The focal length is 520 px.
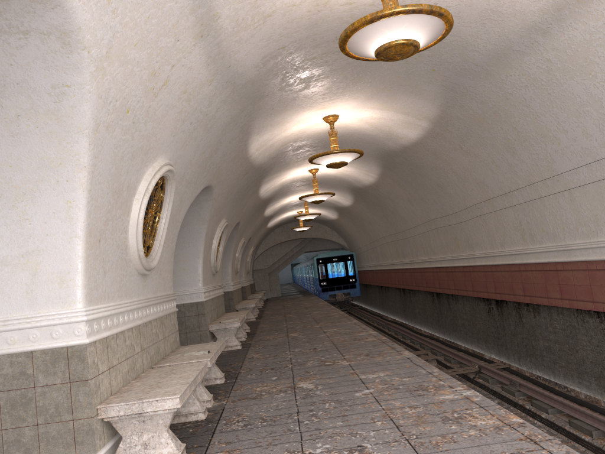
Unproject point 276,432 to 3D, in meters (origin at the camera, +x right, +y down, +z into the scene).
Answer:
(-0.22, 1.71, 4.36)

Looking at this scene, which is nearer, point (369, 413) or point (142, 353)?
point (369, 413)

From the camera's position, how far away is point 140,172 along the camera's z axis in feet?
16.1

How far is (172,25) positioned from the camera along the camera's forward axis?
13.0ft

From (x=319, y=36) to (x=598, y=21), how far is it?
2837mm

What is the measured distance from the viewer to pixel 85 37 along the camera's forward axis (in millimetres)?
3070

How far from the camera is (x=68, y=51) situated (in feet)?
10.2

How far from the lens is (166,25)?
387 centimetres

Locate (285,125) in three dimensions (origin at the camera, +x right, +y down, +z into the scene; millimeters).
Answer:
(-303, -1774, 9121)

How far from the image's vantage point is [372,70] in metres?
7.42

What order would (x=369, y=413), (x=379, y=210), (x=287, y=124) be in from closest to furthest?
(x=369, y=413)
(x=287, y=124)
(x=379, y=210)

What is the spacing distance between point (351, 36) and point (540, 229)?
17.0ft

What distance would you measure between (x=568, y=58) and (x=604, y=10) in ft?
2.80

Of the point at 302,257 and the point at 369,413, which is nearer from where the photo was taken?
the point at 369,413

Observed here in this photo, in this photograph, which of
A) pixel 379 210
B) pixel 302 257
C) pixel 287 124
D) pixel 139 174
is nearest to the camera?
pixel 139 174

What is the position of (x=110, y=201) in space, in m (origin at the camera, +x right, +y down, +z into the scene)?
(-1.59, -0.21, 4.33)

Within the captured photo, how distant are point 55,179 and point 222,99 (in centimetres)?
274

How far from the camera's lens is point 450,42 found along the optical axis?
6.33 m

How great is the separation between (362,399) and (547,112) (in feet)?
13.9

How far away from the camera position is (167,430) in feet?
13.0

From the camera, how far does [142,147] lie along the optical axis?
473 centimetres

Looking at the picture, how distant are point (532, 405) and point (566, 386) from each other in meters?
0.95
